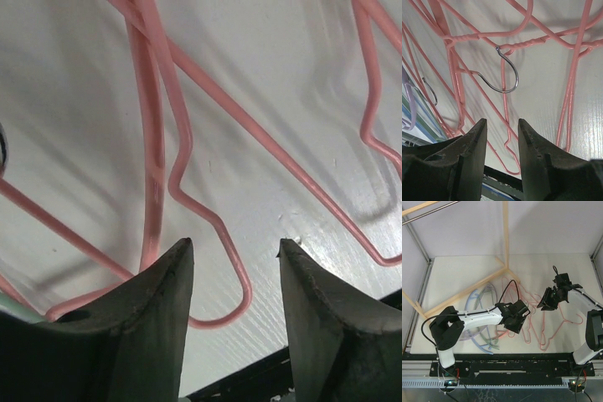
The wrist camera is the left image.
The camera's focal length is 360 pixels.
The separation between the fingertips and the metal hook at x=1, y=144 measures 10.0 centimeters.
